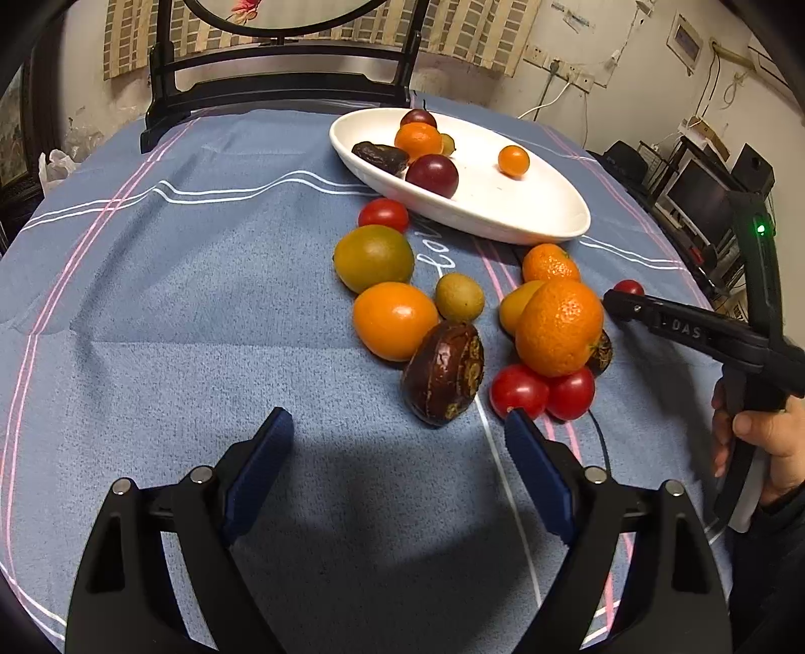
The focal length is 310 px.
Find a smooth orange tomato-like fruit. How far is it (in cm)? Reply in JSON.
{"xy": [392, 314], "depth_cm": 12.4}
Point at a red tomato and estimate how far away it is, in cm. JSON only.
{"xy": [518, 387], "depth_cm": 12.4}
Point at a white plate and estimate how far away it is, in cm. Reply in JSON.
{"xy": [538, 208], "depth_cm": 27.3}
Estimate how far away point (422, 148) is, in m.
0.239
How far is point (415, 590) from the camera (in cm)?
8.6
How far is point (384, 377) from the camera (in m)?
0.139
